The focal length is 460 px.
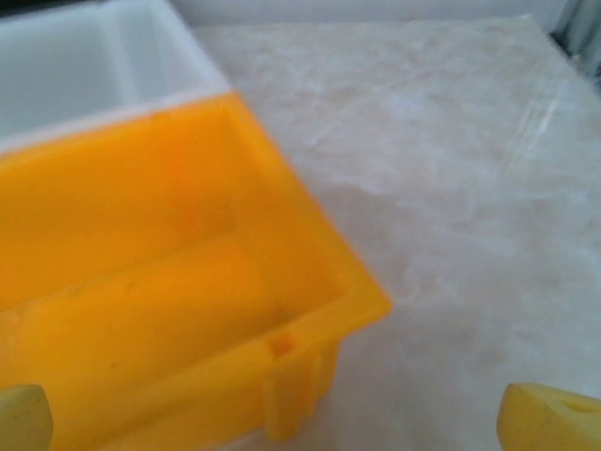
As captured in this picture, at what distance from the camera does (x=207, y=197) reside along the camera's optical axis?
0.715 feet

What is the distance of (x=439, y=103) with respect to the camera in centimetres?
33.8

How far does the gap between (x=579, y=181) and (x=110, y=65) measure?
294 mm

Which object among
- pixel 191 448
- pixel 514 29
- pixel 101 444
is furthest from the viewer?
pixel 514 29

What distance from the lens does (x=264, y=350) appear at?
0.400 ft

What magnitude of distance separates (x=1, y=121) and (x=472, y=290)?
0.931 ft

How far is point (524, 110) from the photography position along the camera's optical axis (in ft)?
1.100

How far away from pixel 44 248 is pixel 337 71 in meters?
0.256

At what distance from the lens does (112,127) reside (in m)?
0.178

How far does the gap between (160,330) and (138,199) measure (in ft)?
0.197

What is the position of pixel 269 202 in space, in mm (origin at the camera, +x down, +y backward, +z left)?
(-9, -173, 12)

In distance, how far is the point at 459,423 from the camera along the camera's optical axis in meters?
0.187

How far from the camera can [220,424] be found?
0.510ft

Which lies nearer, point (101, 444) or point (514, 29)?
point (101, 444)

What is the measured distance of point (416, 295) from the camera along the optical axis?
0.227 meters

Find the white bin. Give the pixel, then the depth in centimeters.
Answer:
(51,67), 25.9 centimeters

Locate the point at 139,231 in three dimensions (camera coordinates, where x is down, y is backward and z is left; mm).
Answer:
(3, -212, 76)

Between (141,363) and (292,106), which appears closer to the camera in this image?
(141,363)
